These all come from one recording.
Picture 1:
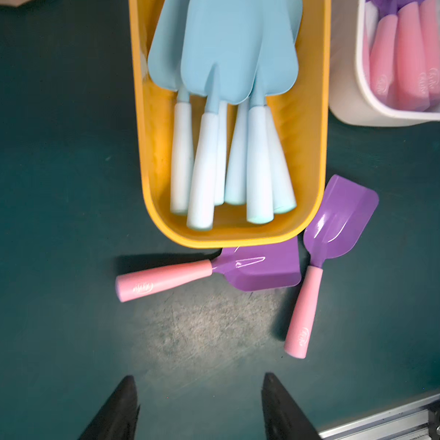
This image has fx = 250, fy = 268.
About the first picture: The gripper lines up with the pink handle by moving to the left.
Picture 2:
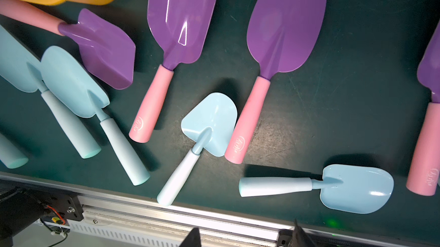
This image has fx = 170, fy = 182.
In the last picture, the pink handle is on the right.
